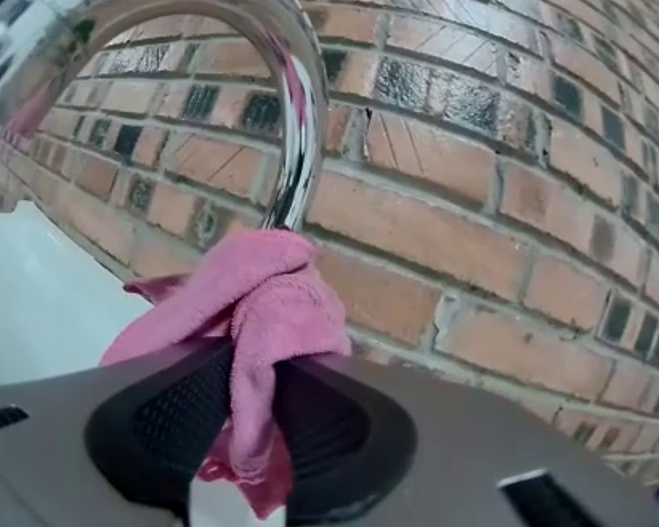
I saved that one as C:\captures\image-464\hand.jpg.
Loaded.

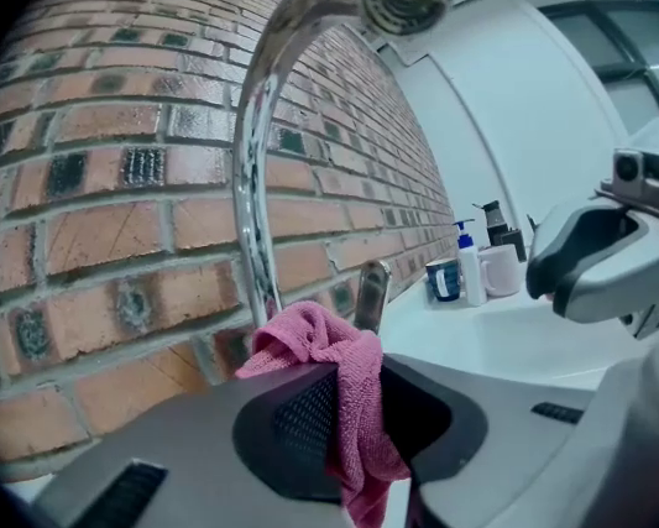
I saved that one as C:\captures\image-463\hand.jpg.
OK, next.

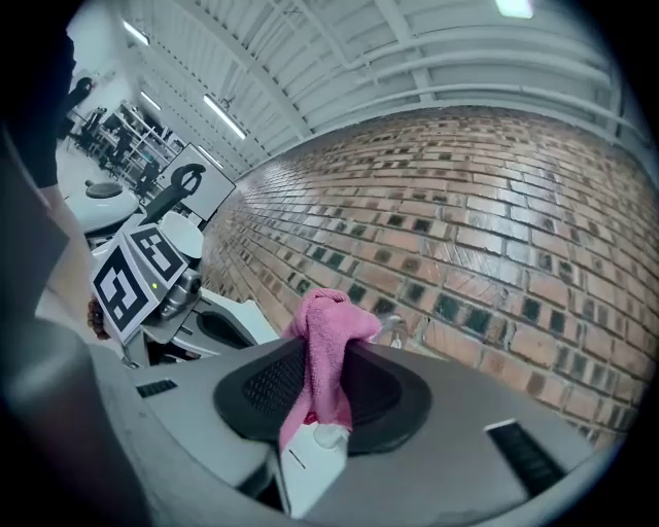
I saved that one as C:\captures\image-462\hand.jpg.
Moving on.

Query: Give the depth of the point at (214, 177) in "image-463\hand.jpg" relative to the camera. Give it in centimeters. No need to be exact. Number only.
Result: 17
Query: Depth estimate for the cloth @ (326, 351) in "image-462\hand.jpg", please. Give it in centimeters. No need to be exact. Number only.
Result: 9
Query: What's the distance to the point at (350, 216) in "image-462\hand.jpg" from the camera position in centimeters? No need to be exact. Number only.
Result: 54
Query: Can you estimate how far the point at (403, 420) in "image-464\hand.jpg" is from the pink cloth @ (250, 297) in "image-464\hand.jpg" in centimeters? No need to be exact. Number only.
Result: 7
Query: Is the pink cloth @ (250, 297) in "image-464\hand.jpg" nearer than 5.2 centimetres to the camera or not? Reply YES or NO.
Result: NO
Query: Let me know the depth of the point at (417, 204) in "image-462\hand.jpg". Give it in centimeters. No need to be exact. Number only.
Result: 41
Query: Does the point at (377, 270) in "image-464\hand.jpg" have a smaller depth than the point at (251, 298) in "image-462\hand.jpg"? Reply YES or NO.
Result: YES
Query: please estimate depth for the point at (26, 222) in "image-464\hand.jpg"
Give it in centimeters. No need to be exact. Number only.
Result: 20
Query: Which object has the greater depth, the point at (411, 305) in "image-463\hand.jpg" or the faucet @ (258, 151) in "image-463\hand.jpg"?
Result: point at (411, 305) in "image-463\hand.jpg"
